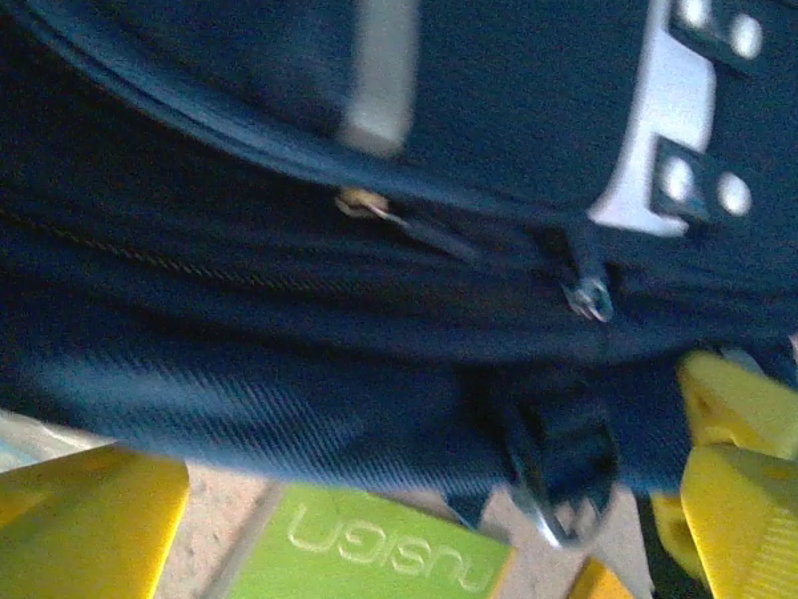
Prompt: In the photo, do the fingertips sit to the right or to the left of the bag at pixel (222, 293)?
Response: right

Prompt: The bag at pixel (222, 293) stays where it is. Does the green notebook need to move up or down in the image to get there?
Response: up

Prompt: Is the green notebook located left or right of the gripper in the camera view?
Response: left

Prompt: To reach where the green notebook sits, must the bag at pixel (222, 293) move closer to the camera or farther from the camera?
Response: farther

